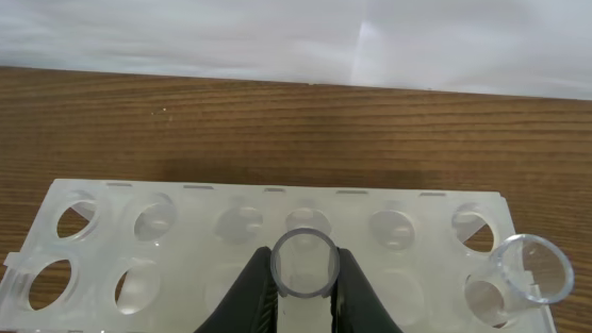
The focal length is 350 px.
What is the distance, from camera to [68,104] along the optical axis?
283 millimetres

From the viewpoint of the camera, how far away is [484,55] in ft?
0.816

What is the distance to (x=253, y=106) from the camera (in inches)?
10.91

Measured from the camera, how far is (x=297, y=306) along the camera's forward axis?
0.114m

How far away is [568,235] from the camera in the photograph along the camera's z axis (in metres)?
0.218

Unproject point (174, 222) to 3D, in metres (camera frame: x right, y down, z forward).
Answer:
(-0.044, 0.020, 0.127)

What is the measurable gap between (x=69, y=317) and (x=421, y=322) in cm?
11.3

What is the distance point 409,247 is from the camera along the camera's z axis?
12.1 cm

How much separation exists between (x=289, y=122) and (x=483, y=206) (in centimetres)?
16.5

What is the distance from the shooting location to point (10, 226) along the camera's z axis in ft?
0.754

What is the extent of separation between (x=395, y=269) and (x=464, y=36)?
19.1 cm

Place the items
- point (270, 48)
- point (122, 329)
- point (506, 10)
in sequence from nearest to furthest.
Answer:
point (122, 329) → point (506, 10) → point (270, 48)

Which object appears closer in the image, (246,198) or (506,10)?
(246,198)

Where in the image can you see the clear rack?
[186,255]

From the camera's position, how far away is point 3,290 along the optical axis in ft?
0.378

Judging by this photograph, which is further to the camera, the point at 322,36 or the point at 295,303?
the point at 322,36

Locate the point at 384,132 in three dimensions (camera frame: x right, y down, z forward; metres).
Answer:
(0.067, -0.026, 0.262)

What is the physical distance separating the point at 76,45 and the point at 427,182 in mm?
293
